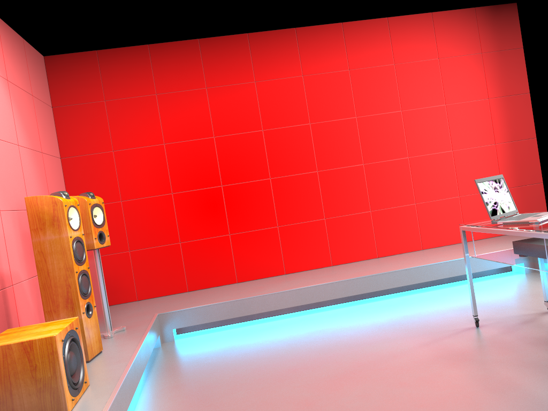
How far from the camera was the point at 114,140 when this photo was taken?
4.67 m

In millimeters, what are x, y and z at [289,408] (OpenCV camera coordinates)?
(79, 1020, 2384)

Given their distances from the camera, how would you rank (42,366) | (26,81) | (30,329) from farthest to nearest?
(26,81) > (30,329) > (42,366)

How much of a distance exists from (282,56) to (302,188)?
4.49 ft

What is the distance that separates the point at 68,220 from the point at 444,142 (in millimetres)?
3886

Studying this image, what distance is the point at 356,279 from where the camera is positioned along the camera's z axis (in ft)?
13.6

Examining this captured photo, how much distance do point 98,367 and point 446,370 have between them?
1.94 meters

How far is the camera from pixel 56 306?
2848 mm

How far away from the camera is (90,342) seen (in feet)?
9.49

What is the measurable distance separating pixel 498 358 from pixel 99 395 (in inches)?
82.2

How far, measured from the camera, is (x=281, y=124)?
4.88 m

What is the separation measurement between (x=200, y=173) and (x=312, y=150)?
117 cm

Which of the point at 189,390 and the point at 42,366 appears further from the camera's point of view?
the point at 189,390

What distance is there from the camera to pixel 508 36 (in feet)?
17.0

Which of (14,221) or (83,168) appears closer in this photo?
(14,221)

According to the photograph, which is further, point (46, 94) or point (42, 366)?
point (46, 94)

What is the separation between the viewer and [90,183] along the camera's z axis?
4643 mm

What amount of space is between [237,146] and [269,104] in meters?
0.54

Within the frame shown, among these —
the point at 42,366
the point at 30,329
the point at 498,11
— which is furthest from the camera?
the point at 498,11

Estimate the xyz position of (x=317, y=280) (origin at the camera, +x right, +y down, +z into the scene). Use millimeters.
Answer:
(390, 681, 4296)

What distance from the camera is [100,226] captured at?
3.47 meters

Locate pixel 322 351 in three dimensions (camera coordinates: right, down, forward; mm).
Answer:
(324, 967, 3135)

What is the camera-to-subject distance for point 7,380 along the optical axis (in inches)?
81.5
